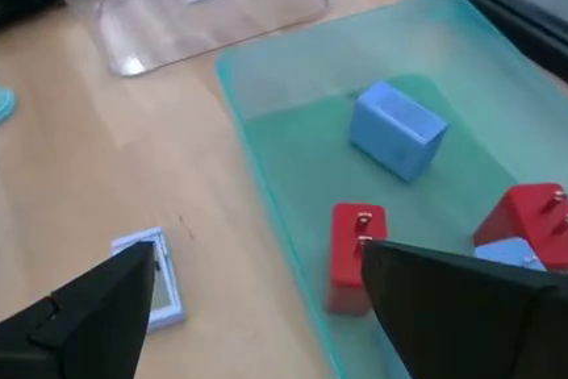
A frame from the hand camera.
Q1. In a 180-degree rotated copy of this photo, is the gripper to the left of the blue block at 396,130?
A1. no

Q2. Left or right: which direction should I push the blue block at 396,130 to widen its gap from the photo's centre line?
A2. right

